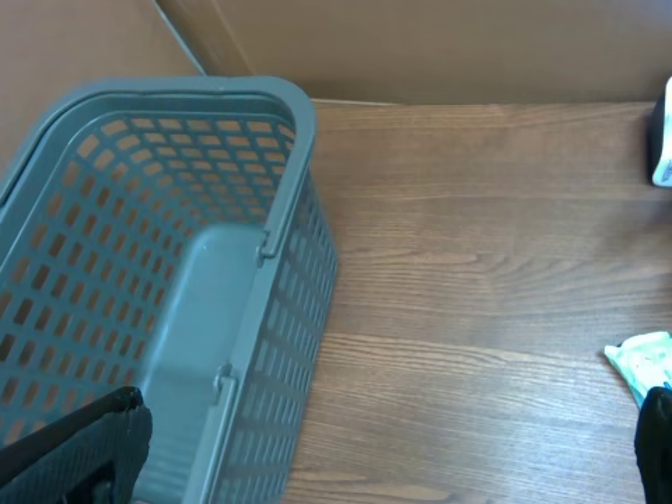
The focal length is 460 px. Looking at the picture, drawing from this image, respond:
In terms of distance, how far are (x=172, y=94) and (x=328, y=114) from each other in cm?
35.1

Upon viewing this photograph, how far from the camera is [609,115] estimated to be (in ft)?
2.032

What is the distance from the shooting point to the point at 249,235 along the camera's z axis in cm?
68.1

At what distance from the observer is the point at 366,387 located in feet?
1.828

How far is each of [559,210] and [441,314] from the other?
21.1 centimetres

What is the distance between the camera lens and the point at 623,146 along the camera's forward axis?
0.594 meters

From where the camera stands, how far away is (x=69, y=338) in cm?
51.6

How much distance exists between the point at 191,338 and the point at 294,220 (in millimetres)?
341

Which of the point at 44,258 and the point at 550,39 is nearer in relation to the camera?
the point at 44,258

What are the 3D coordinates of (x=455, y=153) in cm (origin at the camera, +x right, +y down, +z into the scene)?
(17.8, -14.6, 66.3)

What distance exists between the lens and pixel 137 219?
1.926 feet

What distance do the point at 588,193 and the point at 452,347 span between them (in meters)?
0.277

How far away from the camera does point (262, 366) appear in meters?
0.378

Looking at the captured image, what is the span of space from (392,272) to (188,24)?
52.2cm

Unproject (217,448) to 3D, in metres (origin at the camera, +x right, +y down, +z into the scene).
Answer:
(-0.074, 0.124, 0.291)

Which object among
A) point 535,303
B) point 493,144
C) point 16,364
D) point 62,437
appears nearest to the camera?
point 62,437

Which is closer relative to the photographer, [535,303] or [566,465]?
[566,465]

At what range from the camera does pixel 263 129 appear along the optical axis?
1.534ft

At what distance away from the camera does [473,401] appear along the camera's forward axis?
516mm

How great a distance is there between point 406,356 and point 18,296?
0.414 meters

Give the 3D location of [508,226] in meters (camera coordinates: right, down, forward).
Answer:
(0.232, -0.035, 0.593)

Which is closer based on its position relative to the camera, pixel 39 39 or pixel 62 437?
pixel 62 437

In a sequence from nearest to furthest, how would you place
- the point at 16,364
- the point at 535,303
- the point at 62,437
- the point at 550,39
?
the point at 62,437 → the point at 16,364 → the point at 535,303 → the point at 550,39
